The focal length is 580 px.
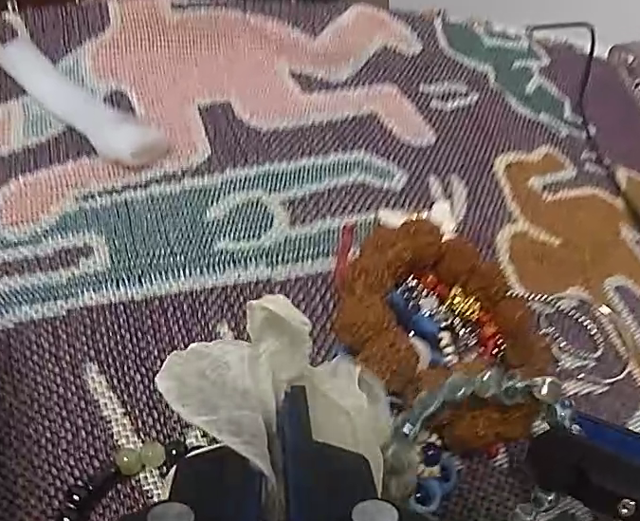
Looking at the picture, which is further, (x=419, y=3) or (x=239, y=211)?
(x=419, y=3)

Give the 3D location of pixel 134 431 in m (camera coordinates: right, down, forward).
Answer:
(-0.058, 0.055, 0.173)

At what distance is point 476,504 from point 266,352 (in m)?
0.115

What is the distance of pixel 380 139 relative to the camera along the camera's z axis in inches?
12.15

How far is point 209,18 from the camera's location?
1.057 ft

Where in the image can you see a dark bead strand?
(100, 487)

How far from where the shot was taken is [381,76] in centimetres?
35.3

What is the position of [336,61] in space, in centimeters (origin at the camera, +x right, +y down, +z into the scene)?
(1.1, -12.3, 34.7)

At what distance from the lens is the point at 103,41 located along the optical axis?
0.293m

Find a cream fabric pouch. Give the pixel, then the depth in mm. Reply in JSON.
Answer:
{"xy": [262, 392], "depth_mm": 107}

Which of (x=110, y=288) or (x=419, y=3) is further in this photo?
(x=419, y=3)

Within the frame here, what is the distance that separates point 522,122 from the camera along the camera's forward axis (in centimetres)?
36.3

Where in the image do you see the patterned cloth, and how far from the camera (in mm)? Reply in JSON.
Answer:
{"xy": [176, 212], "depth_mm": 238}

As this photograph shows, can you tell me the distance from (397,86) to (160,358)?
0.778ft

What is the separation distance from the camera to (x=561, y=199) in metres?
0.314

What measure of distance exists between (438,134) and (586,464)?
0.222 metres

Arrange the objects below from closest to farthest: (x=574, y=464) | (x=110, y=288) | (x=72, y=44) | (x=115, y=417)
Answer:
(x=574, y=464) < (x=115, y=417) < (x=110, y=288) < (x=72, y=44)

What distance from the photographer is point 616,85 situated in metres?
0.448

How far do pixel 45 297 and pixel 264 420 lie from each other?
0.129 m

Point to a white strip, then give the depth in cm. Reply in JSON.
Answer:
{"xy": [72, 107], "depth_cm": 25.9}

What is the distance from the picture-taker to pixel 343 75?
0.344m
